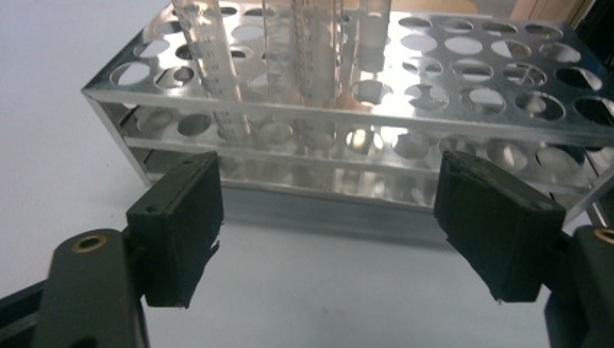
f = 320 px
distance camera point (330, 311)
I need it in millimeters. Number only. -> 149
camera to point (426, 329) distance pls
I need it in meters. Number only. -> 0.143
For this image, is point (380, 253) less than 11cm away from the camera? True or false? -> False
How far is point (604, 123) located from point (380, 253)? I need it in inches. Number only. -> 4.4
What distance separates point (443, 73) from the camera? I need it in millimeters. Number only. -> 148
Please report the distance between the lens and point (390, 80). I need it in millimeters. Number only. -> 145
